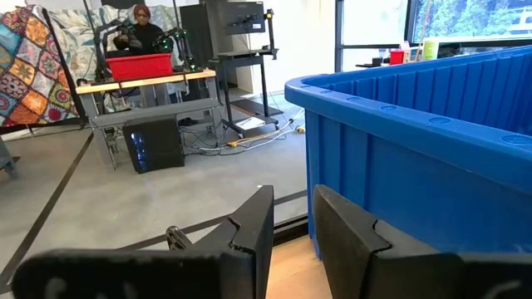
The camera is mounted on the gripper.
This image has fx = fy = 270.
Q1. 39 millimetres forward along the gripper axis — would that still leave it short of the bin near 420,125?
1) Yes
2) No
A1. 2

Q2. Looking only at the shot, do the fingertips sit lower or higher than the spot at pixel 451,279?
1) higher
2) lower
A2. 1

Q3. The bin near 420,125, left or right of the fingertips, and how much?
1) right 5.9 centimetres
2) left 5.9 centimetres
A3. 1

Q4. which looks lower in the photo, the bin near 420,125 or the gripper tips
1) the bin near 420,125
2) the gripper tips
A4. 2

